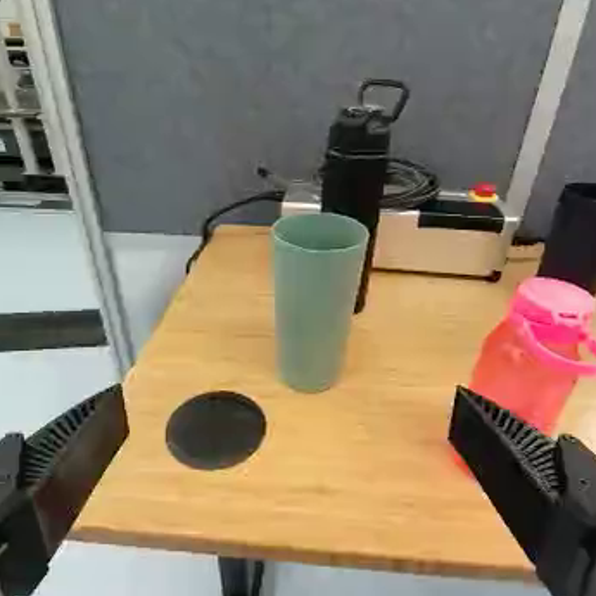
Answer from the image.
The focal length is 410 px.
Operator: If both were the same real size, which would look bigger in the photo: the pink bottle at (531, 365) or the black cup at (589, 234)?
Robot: The pink bottle
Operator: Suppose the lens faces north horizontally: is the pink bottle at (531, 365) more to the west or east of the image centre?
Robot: East
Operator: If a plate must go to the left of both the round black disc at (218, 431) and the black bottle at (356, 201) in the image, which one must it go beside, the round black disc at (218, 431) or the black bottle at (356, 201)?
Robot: The round black disc
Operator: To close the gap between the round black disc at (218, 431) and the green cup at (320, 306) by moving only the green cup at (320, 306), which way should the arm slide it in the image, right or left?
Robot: Left
